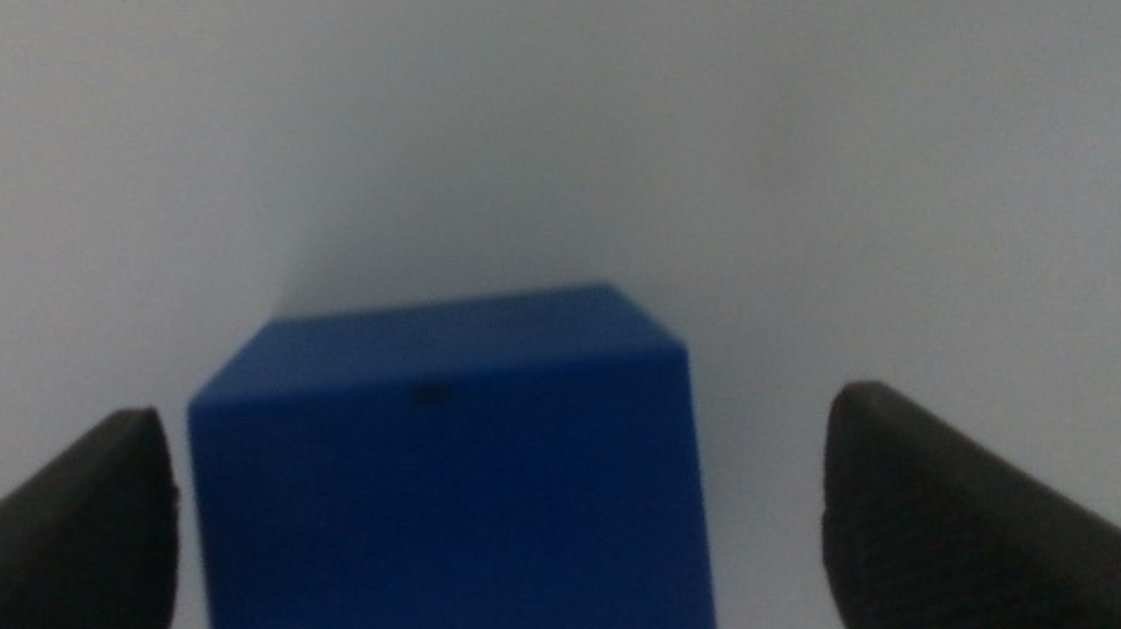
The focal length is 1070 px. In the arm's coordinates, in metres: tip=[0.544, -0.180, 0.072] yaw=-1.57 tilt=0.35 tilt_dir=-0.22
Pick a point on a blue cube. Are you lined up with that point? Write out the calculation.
Blue cube: at (445, 459)
Spot straight below the gripper: (509, 480)
Error right in the image ≈ -0.007 m
Error up in the image ≈ 0.003 m
Image right, in the arm's axes = (cos(yaw), sin(yaw)) = (cos(-1.57), sin(-1.57)) = (0.001, -1.000)
Image up, in the arm's axes = (-sin(yaw), cos(yaw)) = (1.000, 0.001)
Move = error right · image right + error up · image up = -0.007 · (0.001, -1.000) + 0.003 · (1.000, 0.001) = (0.003, 0.007) m
Target = tip + move = (0.544, -0.180) + (0.003, 0.007) = (0.547, -0.173) m
Distance to move = √(0.003² + 0.007²) = 0.008 m
Lined up (within 0.02 m)? 0.008 < 0.02, so yes
